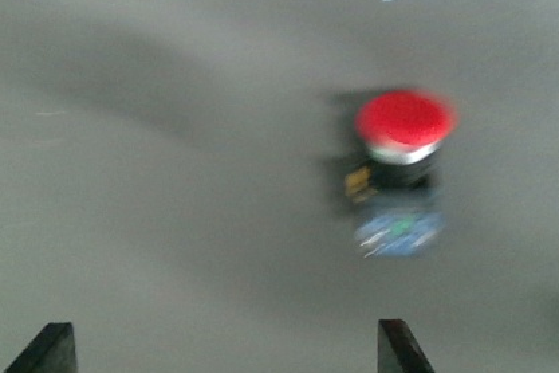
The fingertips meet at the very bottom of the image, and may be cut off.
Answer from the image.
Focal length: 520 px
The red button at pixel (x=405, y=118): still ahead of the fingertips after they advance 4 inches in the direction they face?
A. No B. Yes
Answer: A
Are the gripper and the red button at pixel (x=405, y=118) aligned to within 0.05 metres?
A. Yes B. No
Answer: B
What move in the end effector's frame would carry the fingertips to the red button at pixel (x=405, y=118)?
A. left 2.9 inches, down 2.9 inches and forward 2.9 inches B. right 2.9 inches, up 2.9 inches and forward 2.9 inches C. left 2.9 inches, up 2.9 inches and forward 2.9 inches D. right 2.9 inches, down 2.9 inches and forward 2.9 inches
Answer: B
